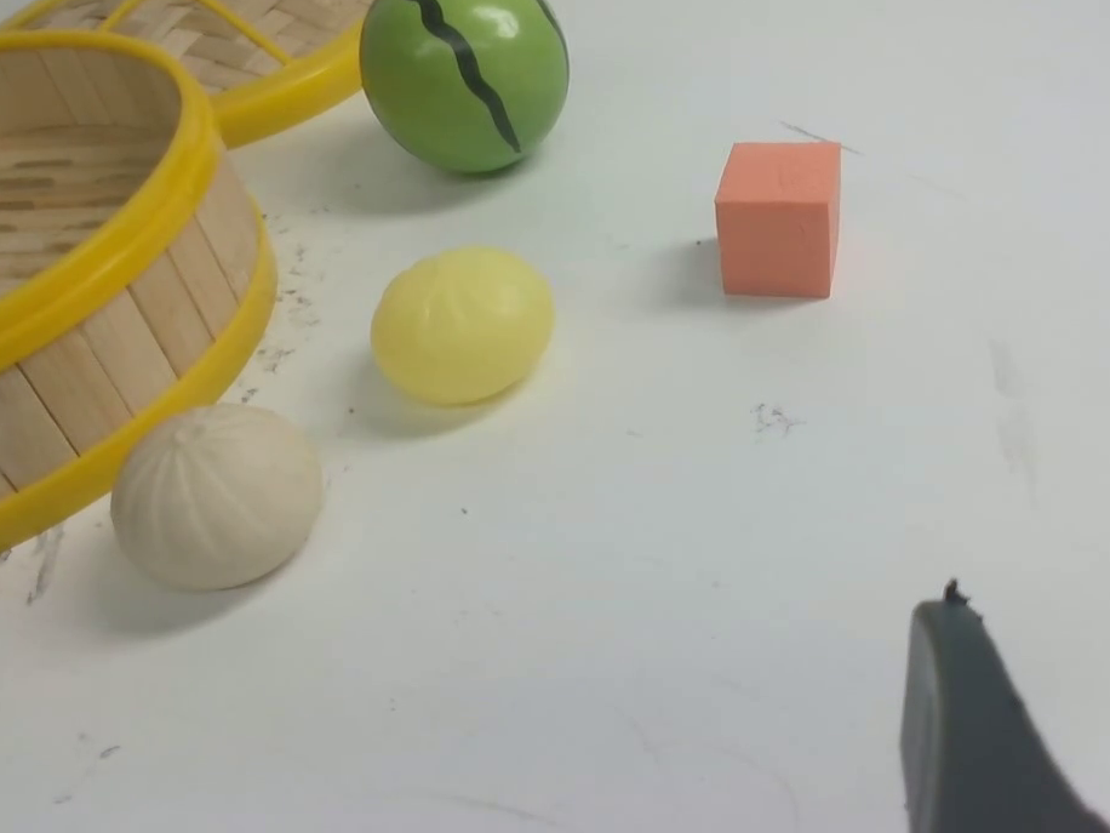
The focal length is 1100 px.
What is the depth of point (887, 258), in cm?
34.6
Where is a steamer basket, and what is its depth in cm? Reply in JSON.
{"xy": [89, 146], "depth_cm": 41.9}
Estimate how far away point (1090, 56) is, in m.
0.413
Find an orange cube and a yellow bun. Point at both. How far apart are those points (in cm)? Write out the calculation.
Orange cube: at (778, 194), depth ≈ 31.7 cm
Yellow bun: at (465, 309), depth ≈ 30.5 cm
Offset across the image ≈ 9.5 cm
Depth offset = 31.7 − 30.5 = 1.2 cm
Distance = √(offset across the image² + depth offset²) = √(9.5² + 1.2²) = 9.6 cm
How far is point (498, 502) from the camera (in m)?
0.297
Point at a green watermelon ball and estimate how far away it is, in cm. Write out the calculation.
Position in the image: (465, 61)
Opposite edges: (361, 66), (568, 66)
Span in pixels = 568 − 361 = 207 px
Real span ≈ 7.1 cm
Depth = focal length × real span ÷ span in pixels = 1100 × 7.1 ÷ 207 = 37.7 cm
